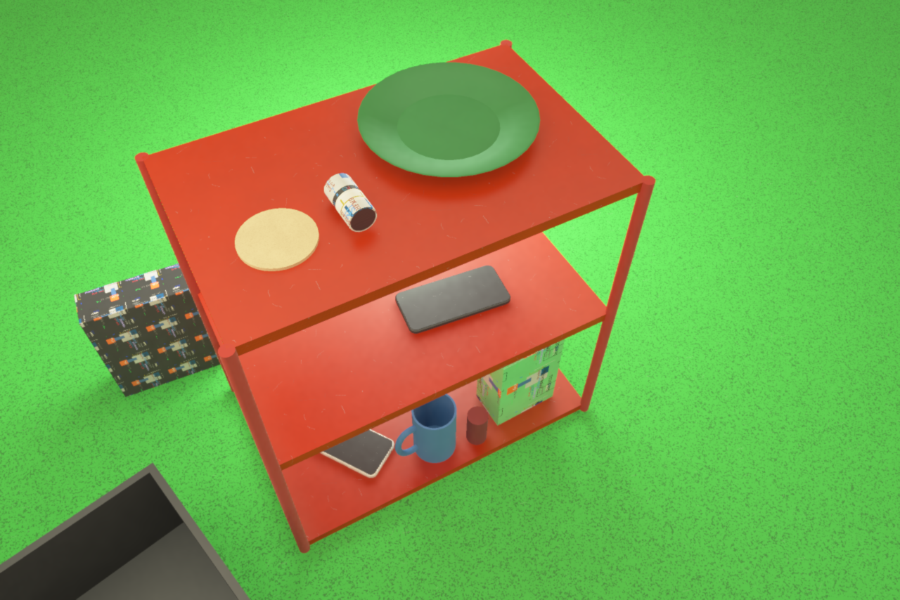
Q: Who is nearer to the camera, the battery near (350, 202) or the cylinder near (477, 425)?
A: the battery
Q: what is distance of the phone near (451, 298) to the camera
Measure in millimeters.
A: 1047 mm
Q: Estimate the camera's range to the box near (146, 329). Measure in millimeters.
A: 1161 mm
